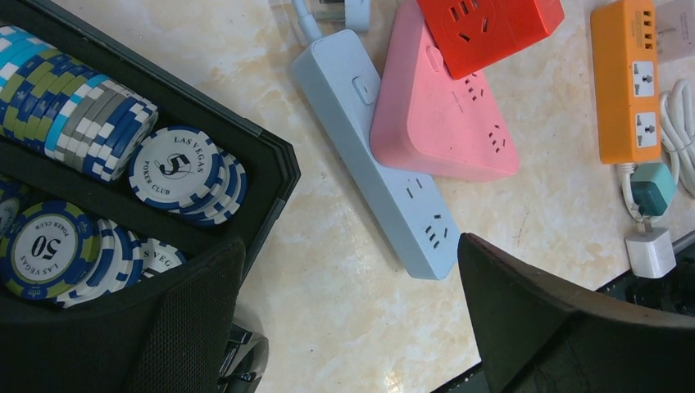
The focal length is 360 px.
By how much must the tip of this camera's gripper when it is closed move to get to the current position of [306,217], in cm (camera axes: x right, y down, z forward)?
(-3.1, -0.5, 9.0)

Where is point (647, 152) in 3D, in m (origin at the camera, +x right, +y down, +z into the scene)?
(0.295, -0.044, 0.350)

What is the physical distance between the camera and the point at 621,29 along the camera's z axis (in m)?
0.33

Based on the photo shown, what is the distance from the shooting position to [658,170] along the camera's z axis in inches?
14.58

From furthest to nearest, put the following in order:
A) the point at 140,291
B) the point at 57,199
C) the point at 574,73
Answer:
1. the point at 574,73
2. the point at 57,199
3. the point at 140,291

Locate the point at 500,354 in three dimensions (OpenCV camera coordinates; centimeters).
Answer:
(4.5, 4.8, 10.8)

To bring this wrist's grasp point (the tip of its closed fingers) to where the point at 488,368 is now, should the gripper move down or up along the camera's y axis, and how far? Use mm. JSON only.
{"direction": "down", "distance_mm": 37}

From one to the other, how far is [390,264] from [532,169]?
0.554 feet

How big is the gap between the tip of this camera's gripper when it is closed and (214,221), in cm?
6.8

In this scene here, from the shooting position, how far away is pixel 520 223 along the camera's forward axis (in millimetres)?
322

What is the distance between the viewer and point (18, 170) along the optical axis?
13.3 cm

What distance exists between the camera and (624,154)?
34.9 cm

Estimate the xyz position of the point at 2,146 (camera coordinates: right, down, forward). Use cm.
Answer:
(-13.2, -1.9, 13.1)

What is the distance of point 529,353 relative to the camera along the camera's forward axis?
9.1 centimetres

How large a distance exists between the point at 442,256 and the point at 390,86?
0.389ft

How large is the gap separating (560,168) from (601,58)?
0.402 feet

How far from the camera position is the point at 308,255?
0.24 metres

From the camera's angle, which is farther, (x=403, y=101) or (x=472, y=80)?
(x=472, y=80)

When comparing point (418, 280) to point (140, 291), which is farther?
point (418, 280)

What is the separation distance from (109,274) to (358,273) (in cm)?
15.4

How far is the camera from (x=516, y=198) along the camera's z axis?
319 mm

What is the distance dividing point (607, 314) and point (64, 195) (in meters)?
0.18

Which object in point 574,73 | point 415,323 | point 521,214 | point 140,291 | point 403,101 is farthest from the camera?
point 574,73

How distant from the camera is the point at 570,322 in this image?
7.5 cm

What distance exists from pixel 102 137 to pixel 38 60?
0.110 feet

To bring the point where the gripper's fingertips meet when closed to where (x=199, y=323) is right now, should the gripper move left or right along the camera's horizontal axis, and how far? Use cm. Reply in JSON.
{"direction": "left", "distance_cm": 4.4}
